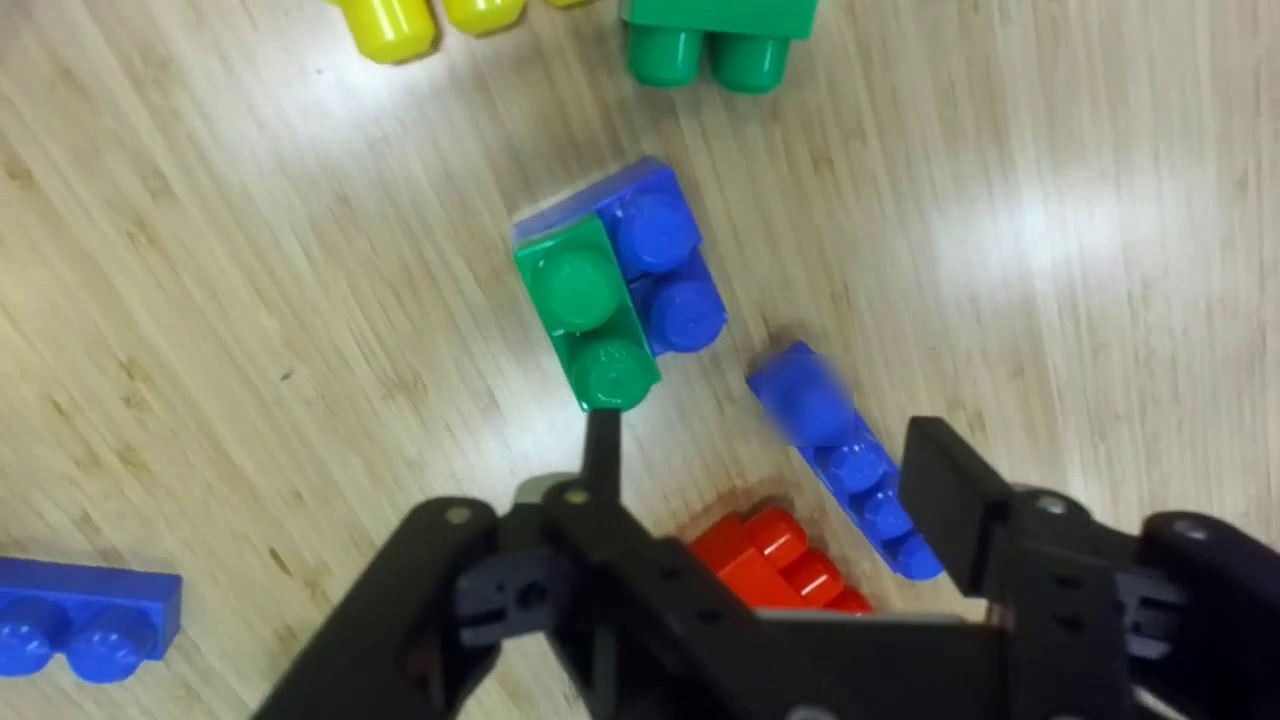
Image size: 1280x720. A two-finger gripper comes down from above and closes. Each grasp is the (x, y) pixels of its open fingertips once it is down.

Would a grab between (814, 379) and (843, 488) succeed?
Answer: No

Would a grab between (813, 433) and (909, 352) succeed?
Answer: No

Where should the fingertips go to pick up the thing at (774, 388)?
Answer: [[764, 445], [861, 375]]

